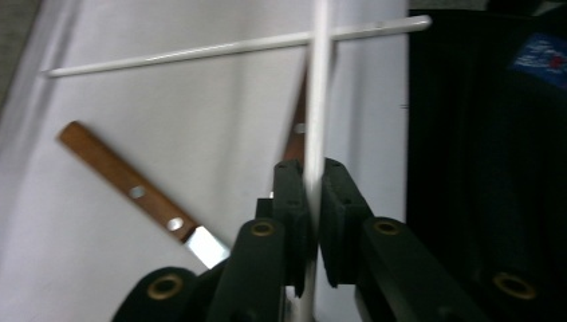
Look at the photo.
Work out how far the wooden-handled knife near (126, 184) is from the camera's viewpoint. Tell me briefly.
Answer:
157 mm or so.
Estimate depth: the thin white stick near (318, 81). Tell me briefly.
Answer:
Its depth is about 94 mm.
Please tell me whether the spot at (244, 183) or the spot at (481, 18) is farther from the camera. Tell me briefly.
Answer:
Farther: the spot at (481, 18)
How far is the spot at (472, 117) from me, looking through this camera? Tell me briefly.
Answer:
About 213 mm.
